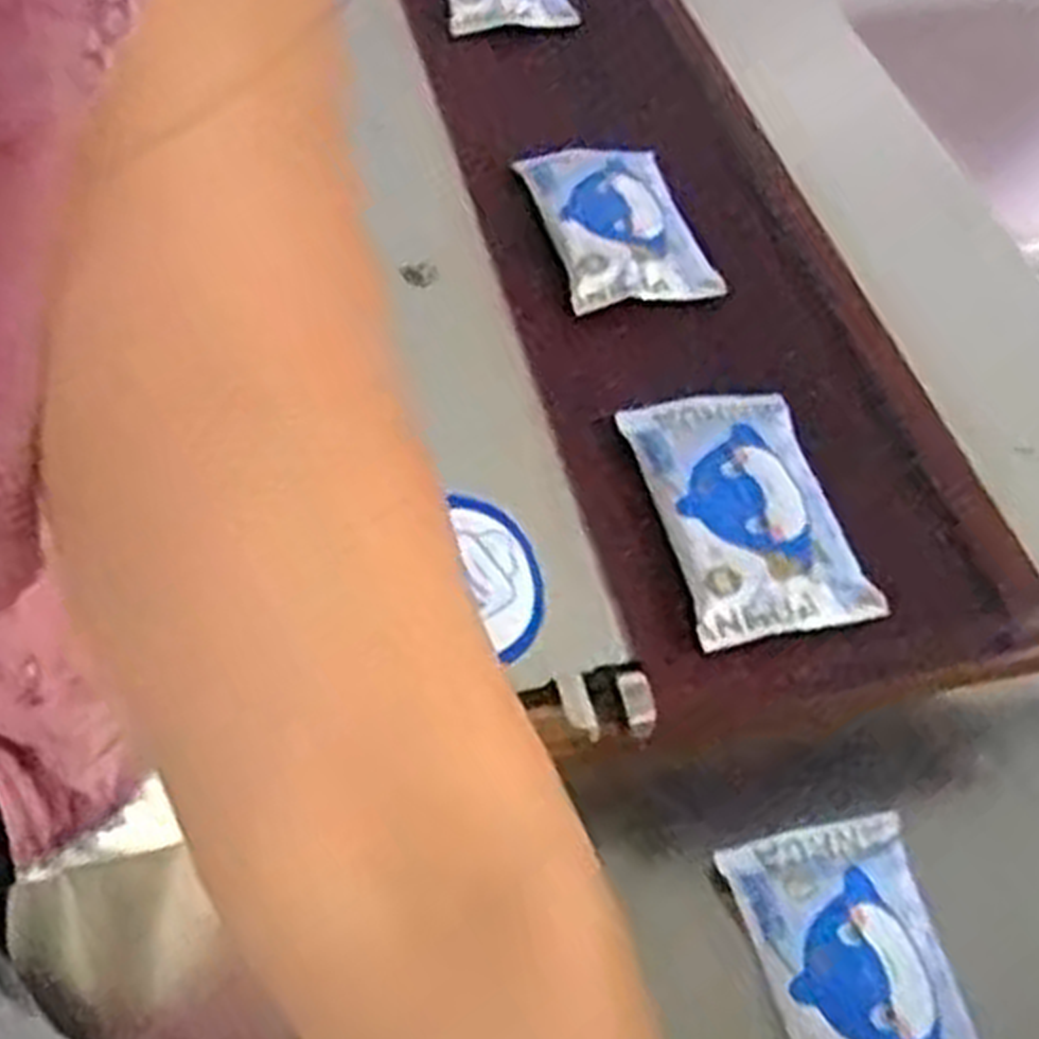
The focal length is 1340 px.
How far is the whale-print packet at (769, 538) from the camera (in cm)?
63.9
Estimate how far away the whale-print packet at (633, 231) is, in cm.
76.7
